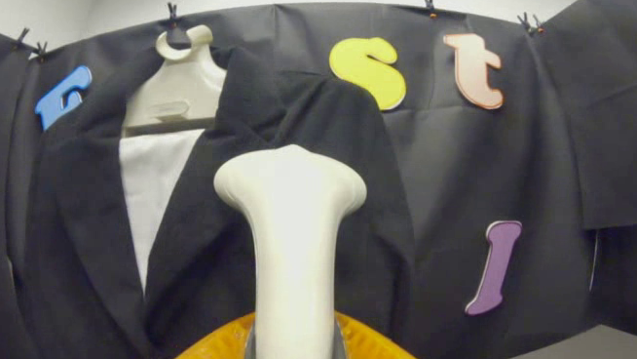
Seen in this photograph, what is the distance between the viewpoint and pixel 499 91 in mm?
748

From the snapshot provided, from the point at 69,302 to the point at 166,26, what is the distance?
98.8cm

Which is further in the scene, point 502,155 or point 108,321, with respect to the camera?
point 502,155

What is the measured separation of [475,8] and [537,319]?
1.203 metres

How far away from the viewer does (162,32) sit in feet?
2.703

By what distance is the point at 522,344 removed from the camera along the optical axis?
2.169 ft

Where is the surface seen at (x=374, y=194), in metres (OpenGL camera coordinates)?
(0.046, -0.014, -0.253)

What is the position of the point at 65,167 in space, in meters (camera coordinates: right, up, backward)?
(-0.235, 0.016, -0.222)

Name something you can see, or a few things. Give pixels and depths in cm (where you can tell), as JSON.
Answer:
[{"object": "black jacket", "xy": [96, 243], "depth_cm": 21.6}, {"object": "white hanger", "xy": [180, 90]}, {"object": "cream-white garment steamer", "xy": [290, 292], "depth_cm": 11.2}]

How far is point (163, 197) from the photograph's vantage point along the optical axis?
0.775ft

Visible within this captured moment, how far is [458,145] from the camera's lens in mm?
731

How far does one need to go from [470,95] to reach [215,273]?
796 millimetres

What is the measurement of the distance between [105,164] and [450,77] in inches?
32.39

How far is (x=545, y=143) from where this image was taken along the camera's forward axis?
73.2 centimetres

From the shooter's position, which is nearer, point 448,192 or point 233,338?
point 233,338

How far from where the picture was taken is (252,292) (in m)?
0.219

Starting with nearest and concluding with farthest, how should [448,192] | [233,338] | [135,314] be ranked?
[233,338] < [135,314] < [448,192]

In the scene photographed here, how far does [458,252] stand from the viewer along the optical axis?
2.319 ft
